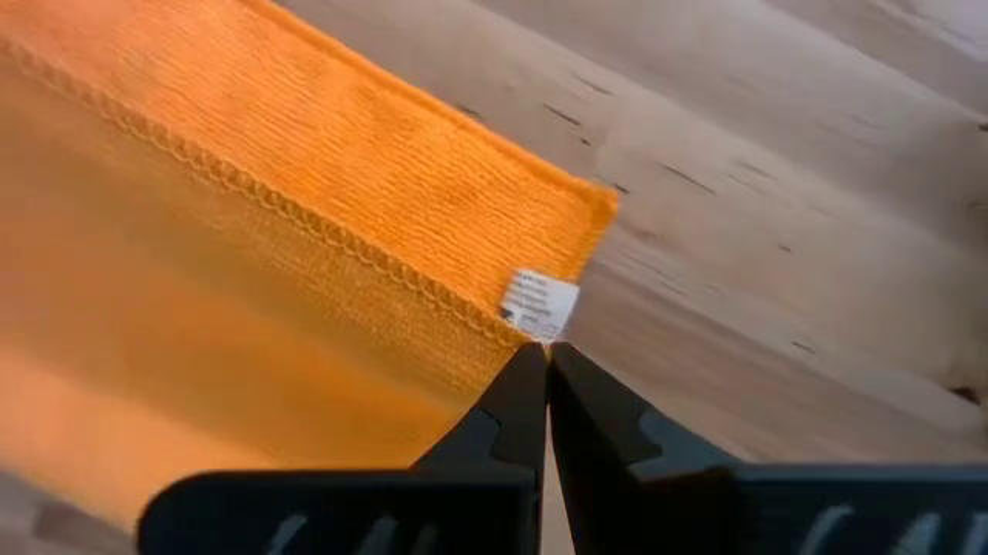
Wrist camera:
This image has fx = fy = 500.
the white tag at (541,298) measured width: 2.1 centimeters
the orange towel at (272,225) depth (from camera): 15.9 centimeters
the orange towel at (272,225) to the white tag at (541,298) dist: 8.9 centimeters
